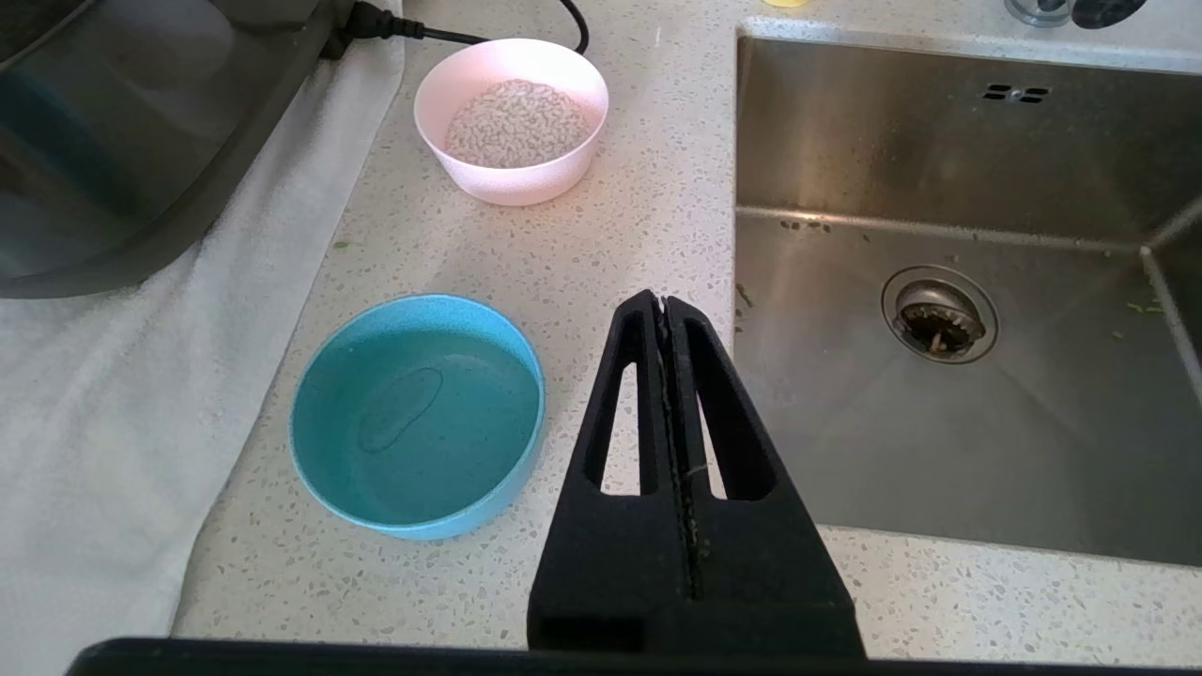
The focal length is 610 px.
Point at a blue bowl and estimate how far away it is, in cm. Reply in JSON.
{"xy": [419, 412], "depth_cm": 32.7}
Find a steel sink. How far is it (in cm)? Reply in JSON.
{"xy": [947, 281], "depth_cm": 51.8}
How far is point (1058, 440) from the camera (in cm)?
43.3
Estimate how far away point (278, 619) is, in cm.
28.4
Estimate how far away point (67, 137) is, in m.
0.273
